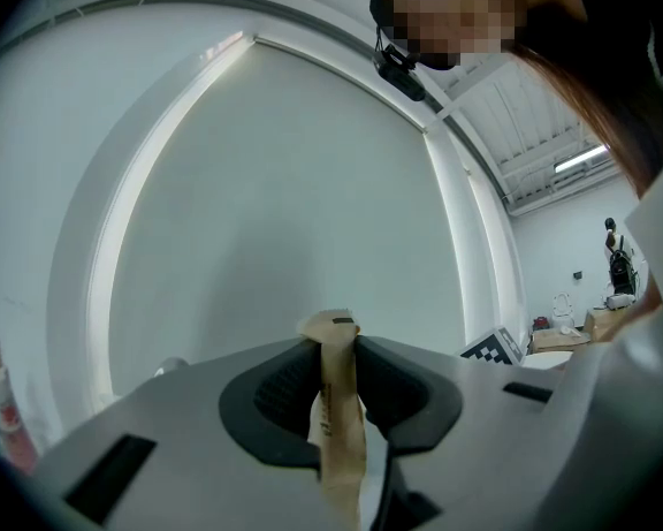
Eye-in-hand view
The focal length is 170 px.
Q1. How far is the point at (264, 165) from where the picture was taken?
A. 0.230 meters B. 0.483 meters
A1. B

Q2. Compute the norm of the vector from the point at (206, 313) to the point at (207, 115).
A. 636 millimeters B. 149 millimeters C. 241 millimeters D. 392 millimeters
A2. A

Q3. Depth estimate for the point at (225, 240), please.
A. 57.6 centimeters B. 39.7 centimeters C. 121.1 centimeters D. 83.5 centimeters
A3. B

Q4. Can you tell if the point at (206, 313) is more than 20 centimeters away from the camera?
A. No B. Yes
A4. B

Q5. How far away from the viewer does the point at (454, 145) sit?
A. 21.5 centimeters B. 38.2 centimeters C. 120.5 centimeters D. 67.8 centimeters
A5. C

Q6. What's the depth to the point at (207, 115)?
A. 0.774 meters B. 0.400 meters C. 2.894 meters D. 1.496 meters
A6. B

